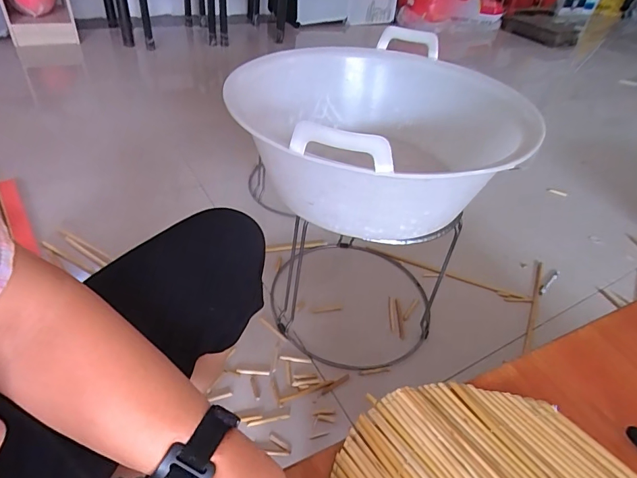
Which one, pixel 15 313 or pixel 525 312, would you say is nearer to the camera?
pixel 15 313

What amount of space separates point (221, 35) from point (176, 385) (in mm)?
2621

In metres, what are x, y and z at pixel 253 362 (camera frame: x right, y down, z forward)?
(-0.124, 0.235, 0.781)

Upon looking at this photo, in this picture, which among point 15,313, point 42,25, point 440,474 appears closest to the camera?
point 15,313

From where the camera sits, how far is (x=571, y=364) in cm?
56.6

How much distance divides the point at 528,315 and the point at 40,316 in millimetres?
982

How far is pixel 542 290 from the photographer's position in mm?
1027

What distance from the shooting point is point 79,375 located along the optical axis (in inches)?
10.58

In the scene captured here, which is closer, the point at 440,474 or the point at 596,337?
the point at 440,474

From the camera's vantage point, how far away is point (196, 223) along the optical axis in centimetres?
51.1

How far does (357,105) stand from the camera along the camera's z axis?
35.16 inches

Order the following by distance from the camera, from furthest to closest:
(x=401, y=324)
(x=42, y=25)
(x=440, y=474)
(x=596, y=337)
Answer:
1. (x=42, y=25)
2. (x=401, y=324)
3. (x=596, y=337)
4. (x=440, y=474)

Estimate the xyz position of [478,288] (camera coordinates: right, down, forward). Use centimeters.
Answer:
(39.7, 12.3, 101.5)

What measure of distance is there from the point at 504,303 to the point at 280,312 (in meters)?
0.54

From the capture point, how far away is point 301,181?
544 millimetres

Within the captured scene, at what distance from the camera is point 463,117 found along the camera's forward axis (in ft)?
2.75

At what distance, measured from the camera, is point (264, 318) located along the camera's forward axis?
861 mm

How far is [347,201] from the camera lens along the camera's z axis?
0.54 metres

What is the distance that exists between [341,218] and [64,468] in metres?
0.41

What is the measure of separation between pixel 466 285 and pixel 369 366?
370 millimetres

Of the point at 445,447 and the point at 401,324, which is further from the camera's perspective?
the point at 401,324

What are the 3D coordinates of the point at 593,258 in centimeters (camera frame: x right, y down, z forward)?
(84.6, 6.1, 126.2)

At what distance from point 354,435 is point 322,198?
29.1cm
